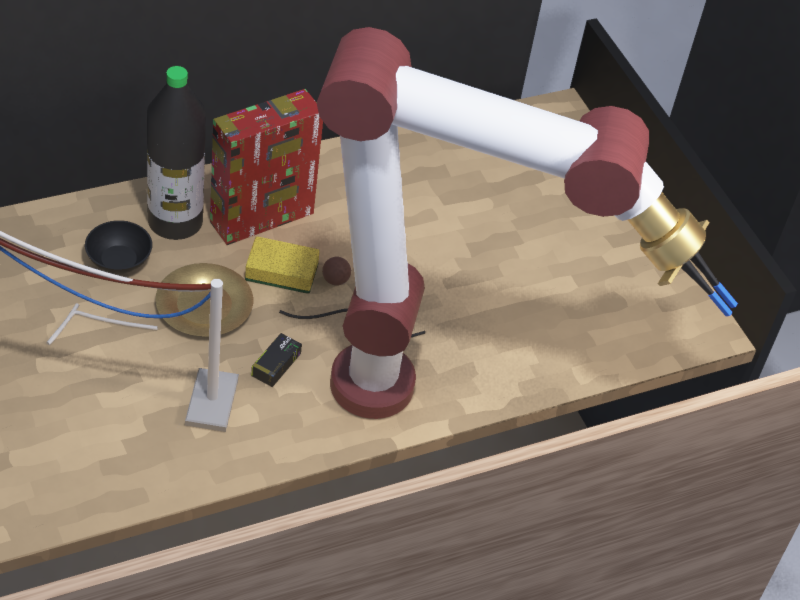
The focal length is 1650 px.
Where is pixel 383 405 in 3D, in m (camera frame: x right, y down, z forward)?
(-0.024, 0.154, 2.407)

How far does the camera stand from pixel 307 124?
2524 mm

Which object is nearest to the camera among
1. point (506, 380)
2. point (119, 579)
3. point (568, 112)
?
point (119, 579)

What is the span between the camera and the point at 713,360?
2.578 metres

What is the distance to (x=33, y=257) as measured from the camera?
222.0cm

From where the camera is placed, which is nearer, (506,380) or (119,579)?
(119,579)

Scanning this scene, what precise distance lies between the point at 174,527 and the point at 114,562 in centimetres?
12.8

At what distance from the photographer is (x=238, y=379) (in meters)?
2.447

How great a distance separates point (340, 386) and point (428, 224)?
404 millimetres

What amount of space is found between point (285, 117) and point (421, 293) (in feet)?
1.225

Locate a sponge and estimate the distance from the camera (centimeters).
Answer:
(282, 265), 256.2 centimeters

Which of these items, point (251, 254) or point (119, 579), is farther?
point (251, 254)

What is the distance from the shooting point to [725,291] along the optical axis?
7.152ft

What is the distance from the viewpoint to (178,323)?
249.3 centimetres

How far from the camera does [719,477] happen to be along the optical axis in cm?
239.7

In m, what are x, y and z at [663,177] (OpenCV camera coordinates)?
(0.439, -0.204, 2.747)

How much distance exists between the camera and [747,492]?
8.114 ft

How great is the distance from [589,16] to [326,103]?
222.4 centimetres

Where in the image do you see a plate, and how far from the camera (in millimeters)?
[199, 318], 2514 millimeters
